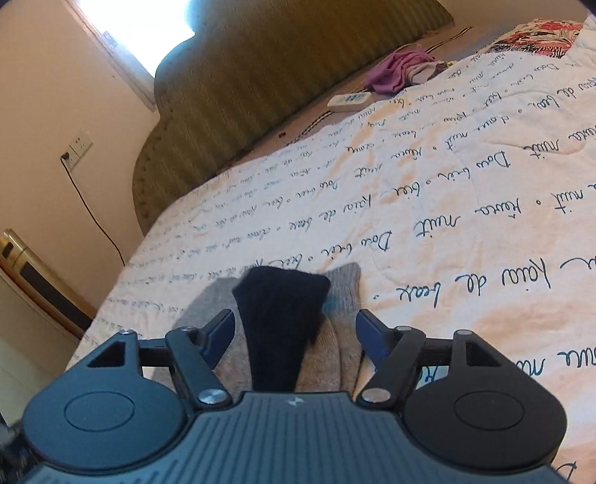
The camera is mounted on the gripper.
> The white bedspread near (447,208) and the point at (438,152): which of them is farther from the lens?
The point at (438,152)
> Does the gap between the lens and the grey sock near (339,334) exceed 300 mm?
No
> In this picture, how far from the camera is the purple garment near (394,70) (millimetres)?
614 mm
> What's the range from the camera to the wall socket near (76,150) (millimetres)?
816 mm
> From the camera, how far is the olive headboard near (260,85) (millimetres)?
965 mm
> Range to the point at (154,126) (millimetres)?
922 mm
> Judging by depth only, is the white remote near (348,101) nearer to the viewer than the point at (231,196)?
No
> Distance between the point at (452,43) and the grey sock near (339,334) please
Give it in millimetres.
1201 mm
